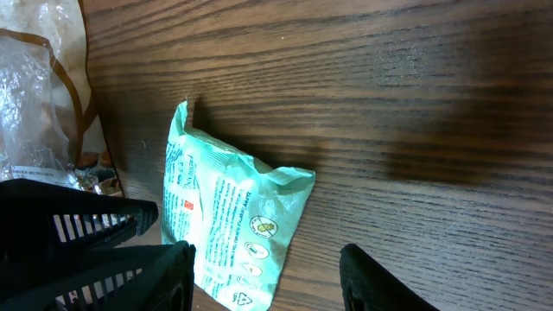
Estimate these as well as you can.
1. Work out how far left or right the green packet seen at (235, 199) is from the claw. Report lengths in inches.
0.7 inches to the left to line up with the green packet seen at (235, 199).
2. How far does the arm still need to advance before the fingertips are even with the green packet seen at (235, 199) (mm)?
32 millimetres in the pointing direction.
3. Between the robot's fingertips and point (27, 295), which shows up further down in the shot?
In the shot, point (27, 295) appears further down.
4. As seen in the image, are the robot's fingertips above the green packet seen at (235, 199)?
No.
